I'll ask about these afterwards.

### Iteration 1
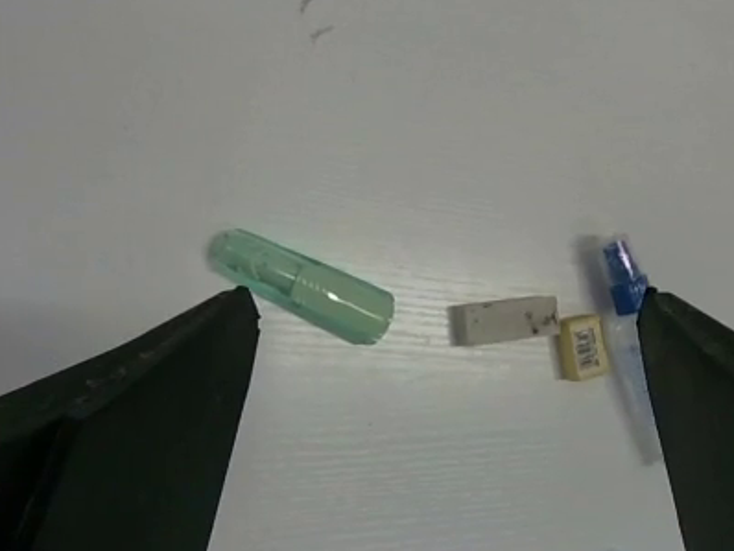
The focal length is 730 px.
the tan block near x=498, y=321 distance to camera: 37.4 cm.

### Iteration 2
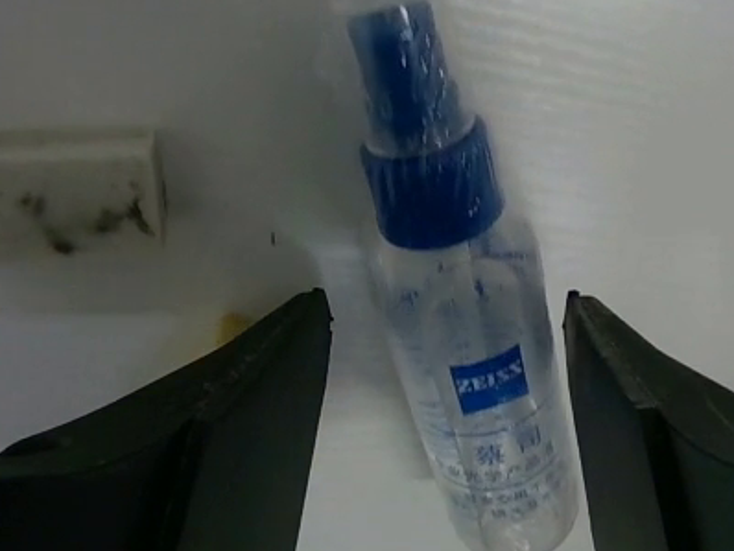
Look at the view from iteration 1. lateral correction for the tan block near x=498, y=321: Right.
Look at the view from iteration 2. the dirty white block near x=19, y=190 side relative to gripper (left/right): Left.
